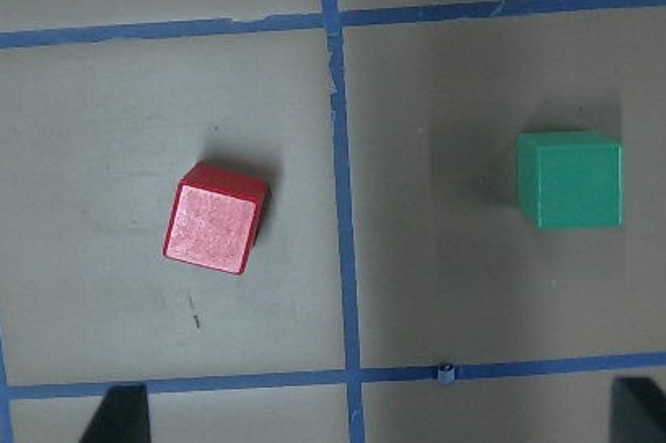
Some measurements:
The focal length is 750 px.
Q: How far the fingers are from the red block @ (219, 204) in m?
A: 0.291 m.
